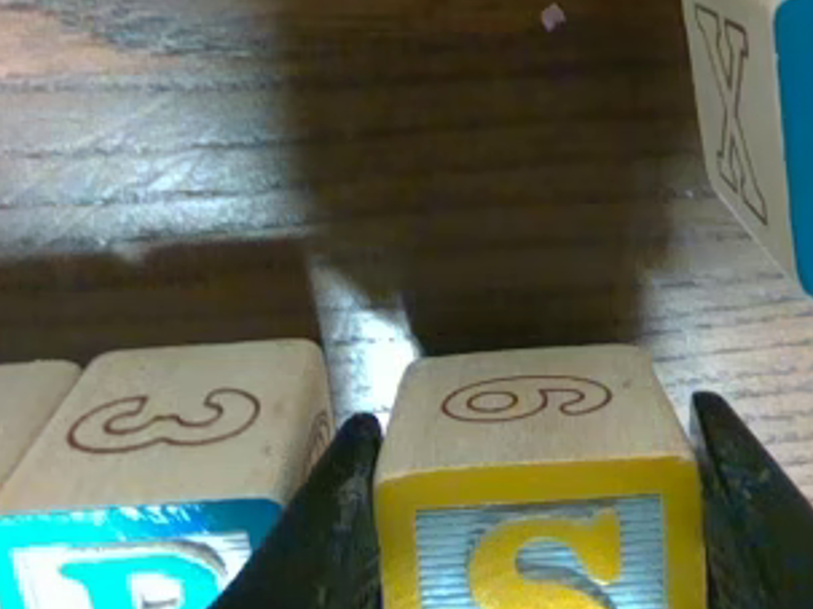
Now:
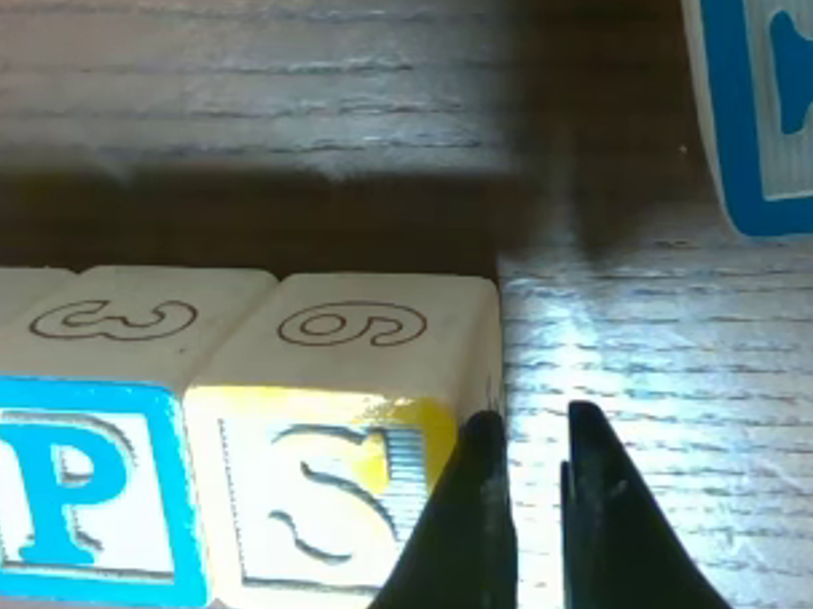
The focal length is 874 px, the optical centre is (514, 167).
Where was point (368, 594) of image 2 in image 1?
out of view
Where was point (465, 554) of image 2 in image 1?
on the gripper
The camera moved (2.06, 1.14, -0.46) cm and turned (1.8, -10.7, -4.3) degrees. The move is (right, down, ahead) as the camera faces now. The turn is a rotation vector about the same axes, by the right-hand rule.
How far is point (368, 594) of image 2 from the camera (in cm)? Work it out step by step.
Same point in image 1: out of view, so can't triangulate
Depth by eye ≈ 9.6 cm
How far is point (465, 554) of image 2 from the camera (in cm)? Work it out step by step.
Same point in image 1: it moves with the camera, so can't triangulate
Depth by eye ≈ 6.6 cm
